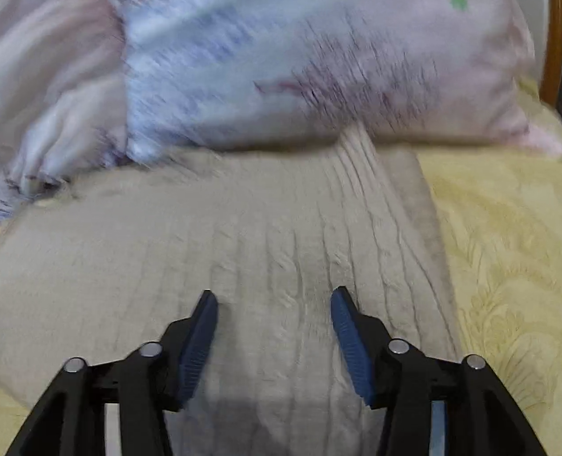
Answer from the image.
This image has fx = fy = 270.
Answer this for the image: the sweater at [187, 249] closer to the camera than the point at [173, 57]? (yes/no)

Yes.

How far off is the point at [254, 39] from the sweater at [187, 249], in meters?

My estimate is 0.153 meters.

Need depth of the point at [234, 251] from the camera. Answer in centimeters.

14.3 centimeters from the camera.

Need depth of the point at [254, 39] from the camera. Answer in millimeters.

Its depth is about 163 millimeters.

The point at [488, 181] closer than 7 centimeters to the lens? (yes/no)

No.

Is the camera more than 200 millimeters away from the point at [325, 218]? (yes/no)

No.

